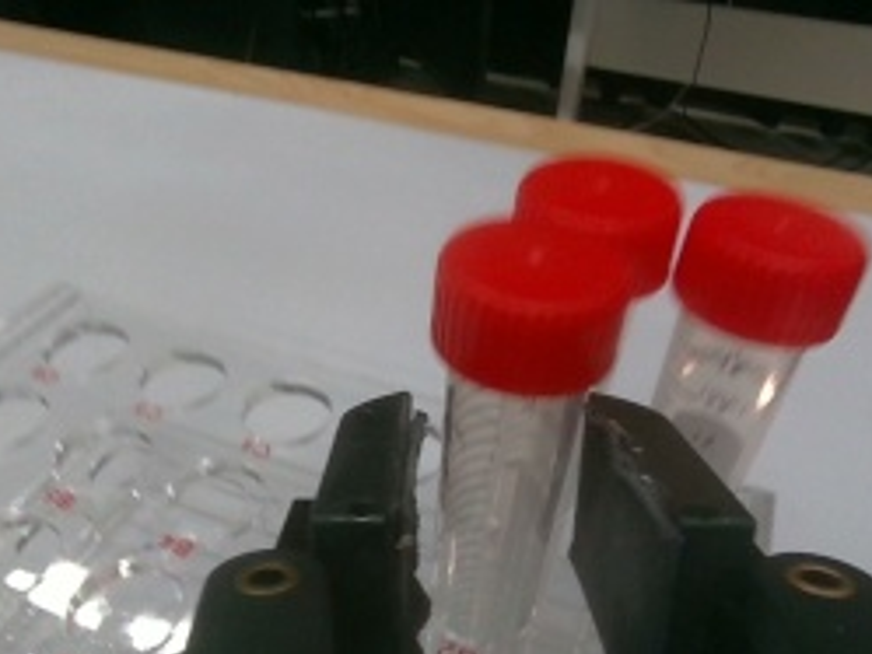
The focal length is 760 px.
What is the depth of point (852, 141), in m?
1.871
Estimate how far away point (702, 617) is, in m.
0.073
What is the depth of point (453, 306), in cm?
7.0
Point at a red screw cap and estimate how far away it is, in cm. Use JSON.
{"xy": [600, 197], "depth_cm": 9.2}
